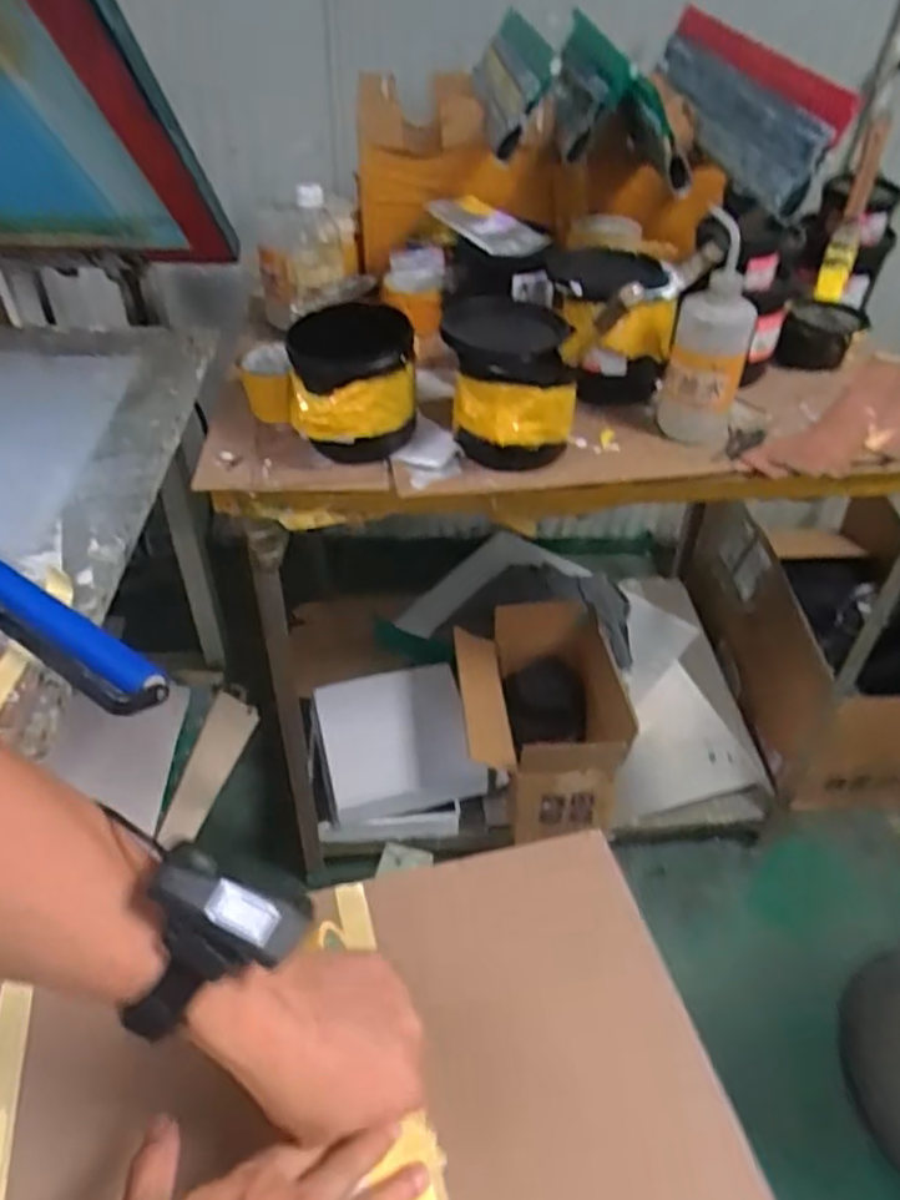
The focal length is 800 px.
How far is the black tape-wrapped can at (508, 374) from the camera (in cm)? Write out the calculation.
Edges: (507, 296), (507, 471)
Actual size ≈ 17.7 cm
Size in the image = 471 − 296 = 175 px
Depth = focal length × actual size / size in the image = 800 × 17.7 / 175 = 80.9 cm
